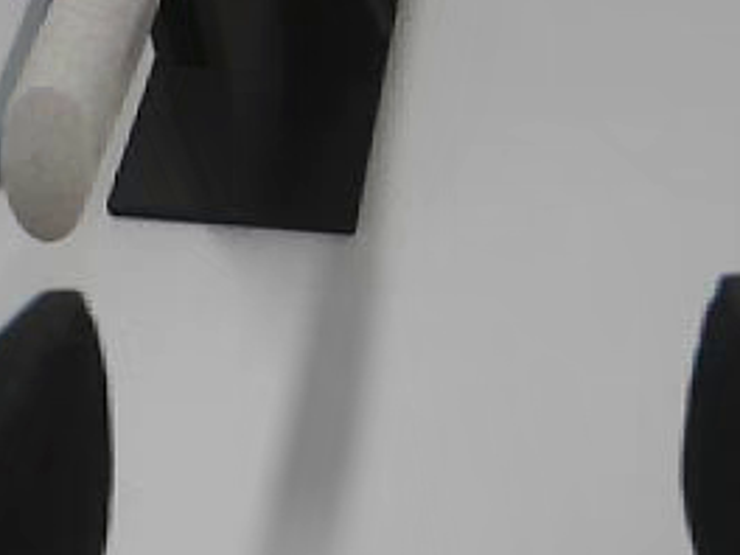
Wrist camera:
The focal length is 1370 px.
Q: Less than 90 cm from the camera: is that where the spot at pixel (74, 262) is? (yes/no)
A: yes
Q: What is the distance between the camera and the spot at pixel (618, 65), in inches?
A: 17.6 in
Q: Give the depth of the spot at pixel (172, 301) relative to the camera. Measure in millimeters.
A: 411 mm
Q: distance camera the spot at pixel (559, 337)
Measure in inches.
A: 15.6 in
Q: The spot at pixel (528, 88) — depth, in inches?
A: 17.5 in
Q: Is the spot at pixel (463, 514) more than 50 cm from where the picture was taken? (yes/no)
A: no
